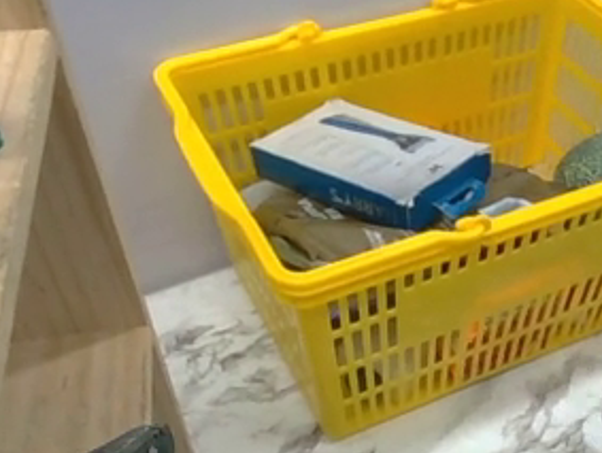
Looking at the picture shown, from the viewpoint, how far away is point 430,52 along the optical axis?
0.870m

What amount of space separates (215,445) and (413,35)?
442 millimetres

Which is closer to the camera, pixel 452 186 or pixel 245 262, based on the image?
pixel 452 186

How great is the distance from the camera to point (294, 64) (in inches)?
32.38

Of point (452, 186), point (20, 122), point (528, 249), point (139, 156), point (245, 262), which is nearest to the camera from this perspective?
point (20, 122)

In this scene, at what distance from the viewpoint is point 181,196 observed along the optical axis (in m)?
0.884

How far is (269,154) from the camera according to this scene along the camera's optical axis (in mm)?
776

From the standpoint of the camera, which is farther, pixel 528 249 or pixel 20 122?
pixel 528 249

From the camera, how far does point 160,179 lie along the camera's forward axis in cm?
86.5

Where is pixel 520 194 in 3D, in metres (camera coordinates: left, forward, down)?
(-0.188, 0.706, -0.028)

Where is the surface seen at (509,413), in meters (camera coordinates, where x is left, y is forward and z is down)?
(-0.195, 0.752, 0.175)

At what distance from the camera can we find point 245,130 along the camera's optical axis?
33.09 inches

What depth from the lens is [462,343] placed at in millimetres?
715

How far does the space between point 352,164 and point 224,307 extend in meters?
0.245

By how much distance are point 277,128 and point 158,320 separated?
232 millimetres

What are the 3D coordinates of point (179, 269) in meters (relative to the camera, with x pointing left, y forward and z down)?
(0.128, 0.934, 0.048)

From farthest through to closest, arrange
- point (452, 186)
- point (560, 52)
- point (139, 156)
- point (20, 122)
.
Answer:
point (560, 52) → point (139, 156) → point (452, 186) → point (20, 122)

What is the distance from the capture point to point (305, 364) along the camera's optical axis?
683mm

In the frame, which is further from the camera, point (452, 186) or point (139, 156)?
point (139, 156)

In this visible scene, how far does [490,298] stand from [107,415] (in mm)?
320

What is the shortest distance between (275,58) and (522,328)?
0.339 meters

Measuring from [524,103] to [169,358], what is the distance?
48.3 centimetres

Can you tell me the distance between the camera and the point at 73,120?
0.478 metres
